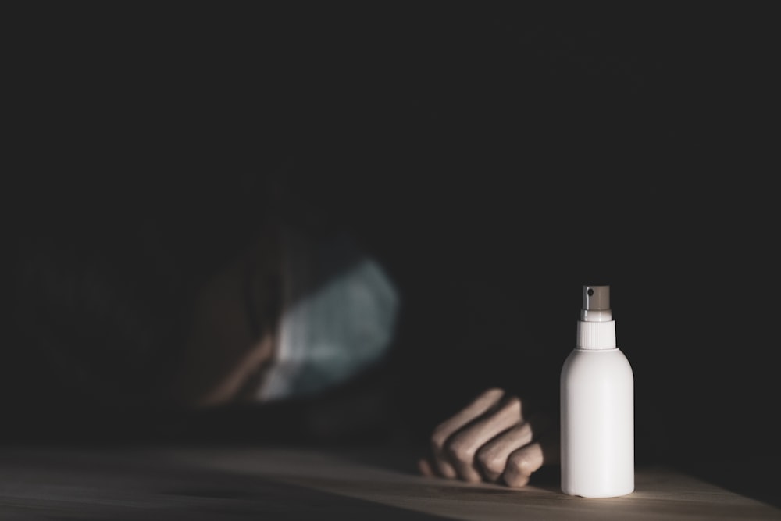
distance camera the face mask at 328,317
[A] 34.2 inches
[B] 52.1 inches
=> [B] 52.1 inches
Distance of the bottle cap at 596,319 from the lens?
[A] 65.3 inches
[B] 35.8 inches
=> [B] 35.8 inches
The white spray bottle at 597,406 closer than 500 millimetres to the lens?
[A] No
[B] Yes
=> [A] No
